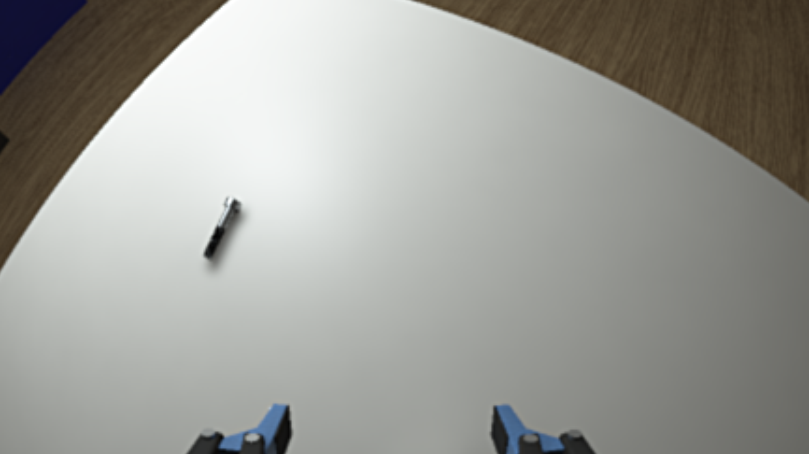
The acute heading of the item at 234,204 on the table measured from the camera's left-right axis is 71°.
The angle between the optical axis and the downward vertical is 25°.
